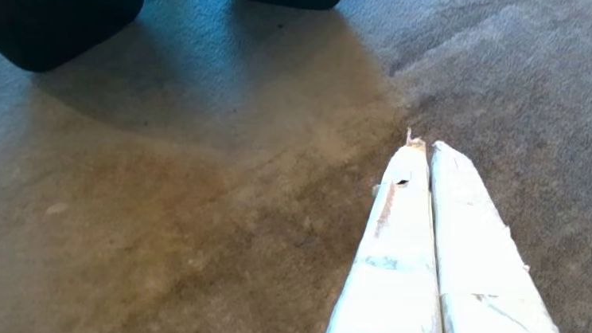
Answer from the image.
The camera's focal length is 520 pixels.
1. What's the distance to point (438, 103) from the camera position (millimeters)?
I'd estimate 882 mm.
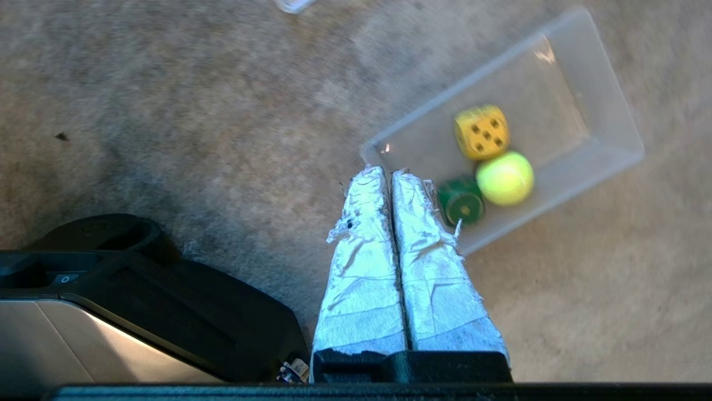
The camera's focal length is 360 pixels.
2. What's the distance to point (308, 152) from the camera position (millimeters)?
I'd estimate 470 mm.
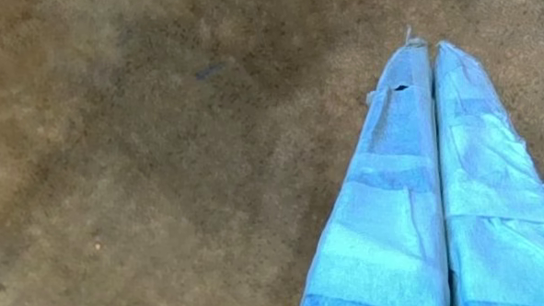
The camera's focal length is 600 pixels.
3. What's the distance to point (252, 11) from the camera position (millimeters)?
I'd estimate 484 mm.
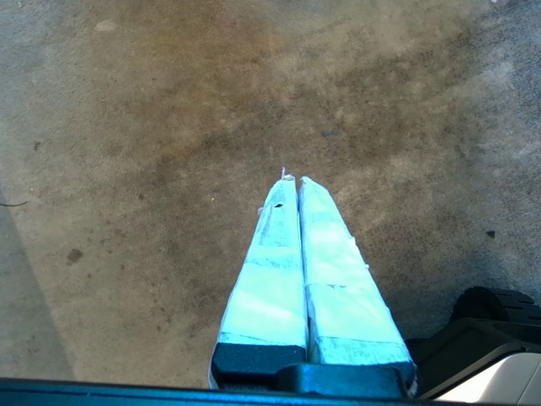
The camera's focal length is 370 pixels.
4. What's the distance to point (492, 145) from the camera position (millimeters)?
I'd estimate 559 mm.
